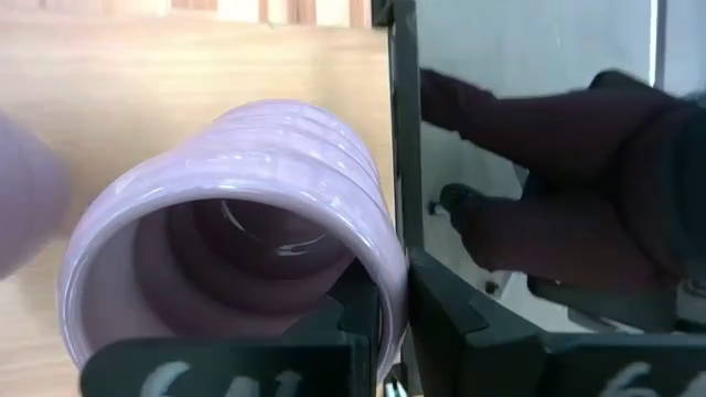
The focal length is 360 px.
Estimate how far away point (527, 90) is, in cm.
134.9
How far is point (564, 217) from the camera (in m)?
0.758
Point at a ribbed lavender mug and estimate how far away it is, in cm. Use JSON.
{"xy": [218, 238], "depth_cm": 14.0}
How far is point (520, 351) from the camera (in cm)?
4.5
